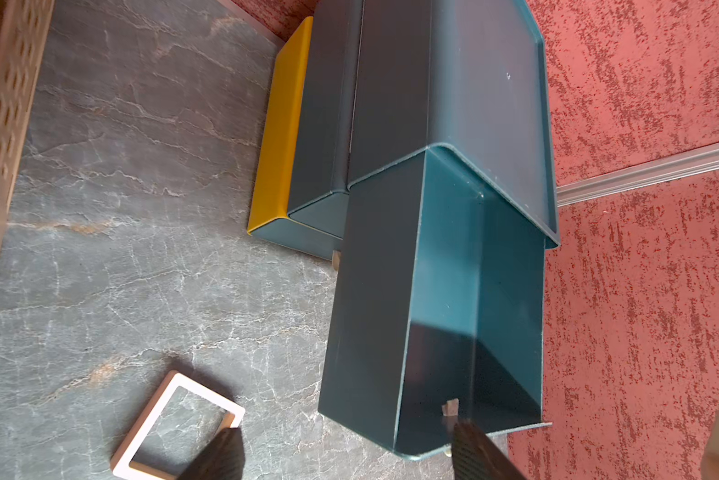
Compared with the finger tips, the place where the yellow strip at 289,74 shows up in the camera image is higher.
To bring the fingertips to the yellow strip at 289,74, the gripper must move 59 millimeters left, 107 millimeters up and 292 millimeters forward.
